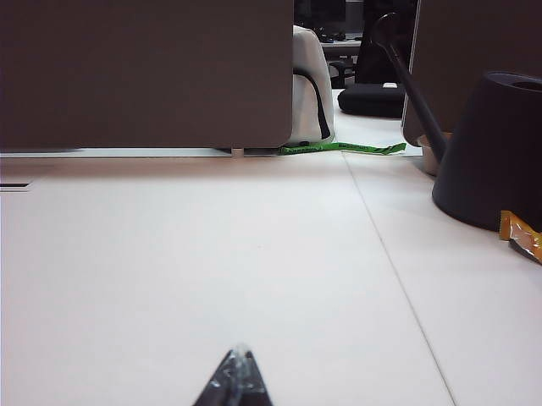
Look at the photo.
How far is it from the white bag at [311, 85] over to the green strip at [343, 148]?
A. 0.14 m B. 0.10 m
A
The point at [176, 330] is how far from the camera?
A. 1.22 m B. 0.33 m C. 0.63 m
B
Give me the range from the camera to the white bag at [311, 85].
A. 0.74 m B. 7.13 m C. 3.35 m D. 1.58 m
A
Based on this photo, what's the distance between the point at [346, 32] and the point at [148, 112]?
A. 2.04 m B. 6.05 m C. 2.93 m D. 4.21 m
D
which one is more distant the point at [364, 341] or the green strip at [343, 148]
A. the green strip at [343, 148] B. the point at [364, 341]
A
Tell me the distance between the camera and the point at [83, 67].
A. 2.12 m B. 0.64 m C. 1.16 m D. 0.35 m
B
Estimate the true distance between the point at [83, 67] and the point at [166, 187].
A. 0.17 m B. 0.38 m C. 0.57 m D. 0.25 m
D
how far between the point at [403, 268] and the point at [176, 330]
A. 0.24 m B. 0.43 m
A
